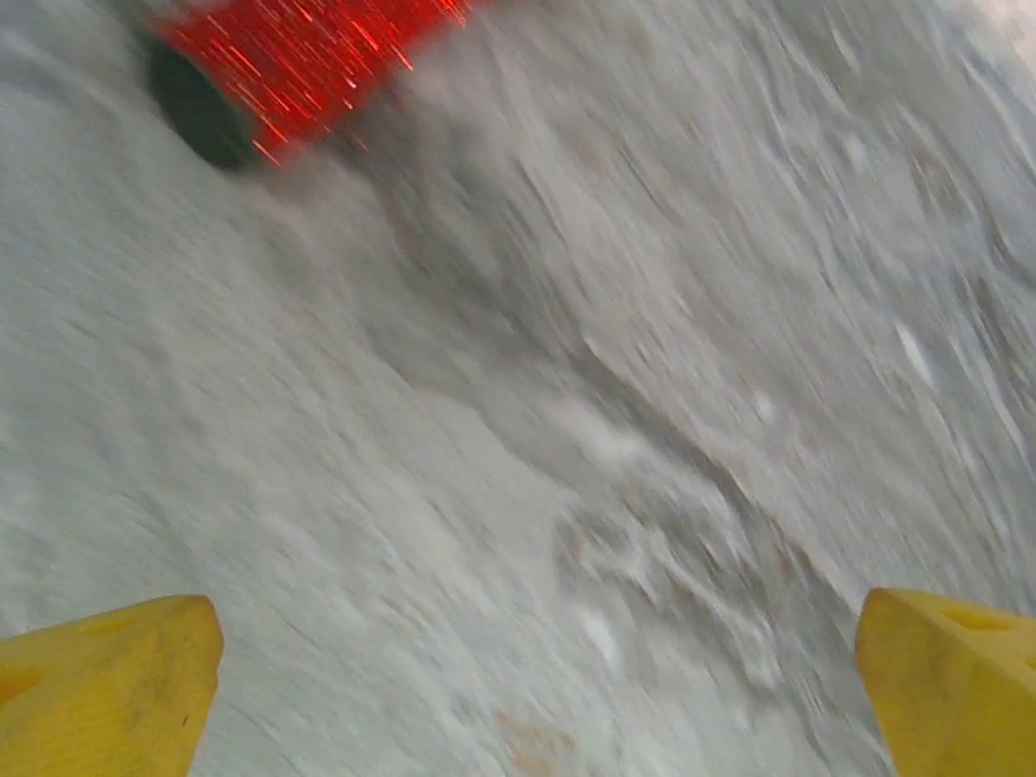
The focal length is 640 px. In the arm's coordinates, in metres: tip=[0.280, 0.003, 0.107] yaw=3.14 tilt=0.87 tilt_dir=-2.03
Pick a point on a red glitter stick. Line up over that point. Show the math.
Red glitter stick: pixel (250, 76)
Spot straight below the gripper: (376, 612)
Offset right in the image ≈ -0.050 m
Offset up in the image ≈ 0.126 m
Image right, in the arm's axes = (cos(yaw), sin(yaw)) = (cos(3.14), sin(3.14)) = (-1.000, 0.002)
Image up, in the arm's axes = (-sin(yaw), cos(yaw)) = (-0.002, -1.000)
Move = offset right * image right + offset up * image up = -0.050 * (-1.000, 0.002) + 0.126 * (-0.002, -1.000) = (0.050, -0.126) m
Target = tip + move = (0.280, 0.003) + (0.050, -0.126) = (0.330, -0.123) m
Distance to move = sqrt(0.050^2 + (-0.126)^2) = 0.136 m
Lined up already (within 0.02 m)? 0.136 >= 0.02, so no
